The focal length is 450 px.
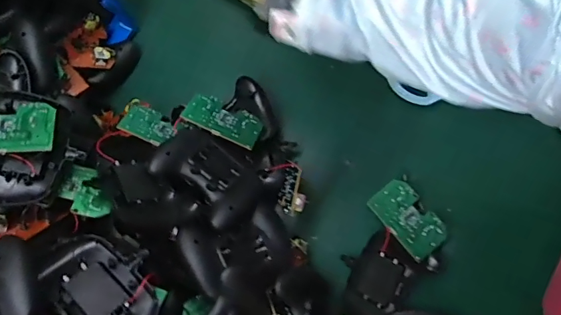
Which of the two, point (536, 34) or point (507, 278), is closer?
point (536, 34)

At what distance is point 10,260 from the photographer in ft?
1.25

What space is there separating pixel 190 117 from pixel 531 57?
0.38 metres

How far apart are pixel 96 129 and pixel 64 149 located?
0.09 m

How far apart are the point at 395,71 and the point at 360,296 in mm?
309

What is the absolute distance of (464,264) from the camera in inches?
21.78

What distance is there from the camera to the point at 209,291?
0.45 m

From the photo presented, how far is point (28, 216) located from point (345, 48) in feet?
1.19

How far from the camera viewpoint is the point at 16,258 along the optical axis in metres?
0.38

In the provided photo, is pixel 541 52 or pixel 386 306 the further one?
pixel 386 306

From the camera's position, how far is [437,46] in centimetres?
29.3

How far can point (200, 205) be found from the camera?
492 mm

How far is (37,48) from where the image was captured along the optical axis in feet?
1.67

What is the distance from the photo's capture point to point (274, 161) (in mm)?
574

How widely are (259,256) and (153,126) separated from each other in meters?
0.20

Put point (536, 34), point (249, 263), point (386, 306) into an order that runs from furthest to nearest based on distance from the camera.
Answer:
point (386, 306)
point (249, 263)
point (536, 34)

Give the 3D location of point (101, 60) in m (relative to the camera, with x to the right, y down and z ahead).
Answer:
(-0.235, -0.127, 0.590)

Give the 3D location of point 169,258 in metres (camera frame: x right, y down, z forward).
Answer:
(-0.114, 0.104, 0.465)

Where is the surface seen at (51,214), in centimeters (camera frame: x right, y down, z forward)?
(-23.6, 5.9, 46.4)

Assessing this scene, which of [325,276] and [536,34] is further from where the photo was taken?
[325,276]

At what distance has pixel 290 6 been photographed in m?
0.32

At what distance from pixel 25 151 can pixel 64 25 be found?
8.78 inches

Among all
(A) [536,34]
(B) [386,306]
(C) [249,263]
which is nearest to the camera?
(A) [536,34]
